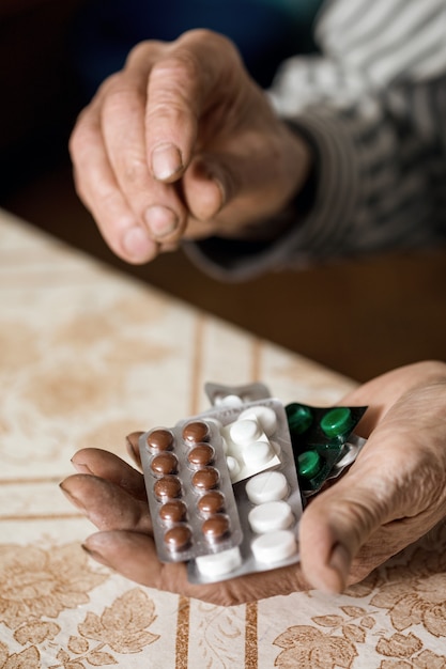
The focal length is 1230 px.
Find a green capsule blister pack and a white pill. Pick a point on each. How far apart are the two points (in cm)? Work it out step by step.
Green capsule blister pack: at (321, 441), depth ≈ 53.2 cm
White pill: at (219, 562), depth ≈ 47.1 cm
Gap in the image plane ≈ 6.0 cm
Depth gap = 53.2 − 47.1 = 6.1 cm
Distance = √(gap in the image plane² + depth gap²) = √(6.0² + 6.1²) = 8.6 cm
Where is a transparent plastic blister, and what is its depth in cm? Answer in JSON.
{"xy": [259, 498], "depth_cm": 50.0}
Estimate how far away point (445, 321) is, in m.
0.752
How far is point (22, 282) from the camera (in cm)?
79.4
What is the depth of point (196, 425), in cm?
51.8
